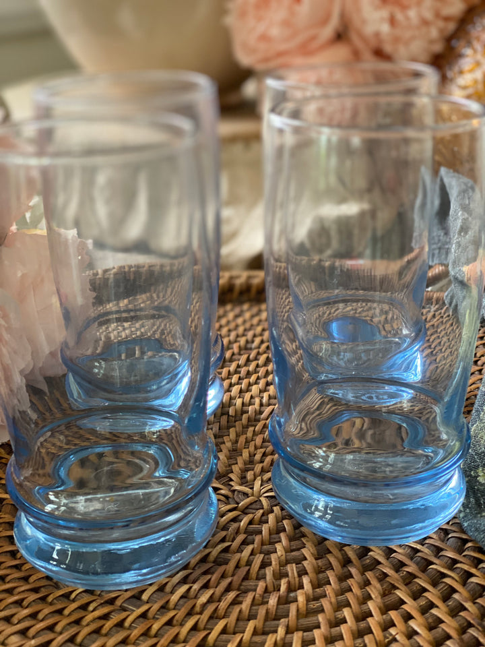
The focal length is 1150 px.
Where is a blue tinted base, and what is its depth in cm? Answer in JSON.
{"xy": [121, 552], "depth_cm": 38.0}
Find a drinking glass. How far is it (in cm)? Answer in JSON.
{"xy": [154, 102], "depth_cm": 39.4}
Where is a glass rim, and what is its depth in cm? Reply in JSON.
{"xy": [124, 76], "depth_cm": 43.6}
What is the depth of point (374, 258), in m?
0.408
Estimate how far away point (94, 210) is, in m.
0.351
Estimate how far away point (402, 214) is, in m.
0.396
